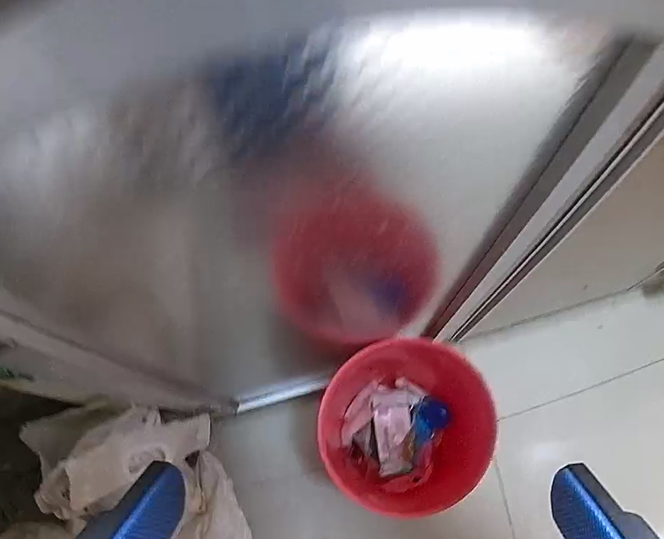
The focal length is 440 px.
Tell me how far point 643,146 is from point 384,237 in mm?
158

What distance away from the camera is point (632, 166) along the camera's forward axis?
8.05 inches

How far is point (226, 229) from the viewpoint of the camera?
0.182 m

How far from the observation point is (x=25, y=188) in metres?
0.111

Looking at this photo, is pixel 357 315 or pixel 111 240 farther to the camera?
pixel 357 315

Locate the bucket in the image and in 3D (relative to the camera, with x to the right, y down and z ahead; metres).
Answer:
[406, 426], at (0.100, 0.209, 0.546)

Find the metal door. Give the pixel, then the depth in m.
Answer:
(146, 182), 0.134 m

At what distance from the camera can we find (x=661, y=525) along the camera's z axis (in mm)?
524

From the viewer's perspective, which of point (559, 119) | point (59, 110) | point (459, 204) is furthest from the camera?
point (459, 204)

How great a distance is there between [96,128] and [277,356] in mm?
345

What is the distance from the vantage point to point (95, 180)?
0.404 ft

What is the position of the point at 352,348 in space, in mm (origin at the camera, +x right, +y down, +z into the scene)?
(24, 92, 499)

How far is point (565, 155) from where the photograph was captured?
0.182 m

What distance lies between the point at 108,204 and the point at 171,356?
21.8cm

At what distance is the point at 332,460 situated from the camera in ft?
1.491

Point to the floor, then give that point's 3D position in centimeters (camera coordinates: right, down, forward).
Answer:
(607,373), at (49.4, 17.2, 64.6)

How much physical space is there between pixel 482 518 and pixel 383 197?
0.585 meters

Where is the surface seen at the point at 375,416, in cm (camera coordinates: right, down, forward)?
(5.7, 19.7, 55.1)

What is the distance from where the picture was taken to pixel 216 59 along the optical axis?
0.320ft

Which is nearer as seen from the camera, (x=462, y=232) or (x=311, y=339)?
(x=462, y=232)
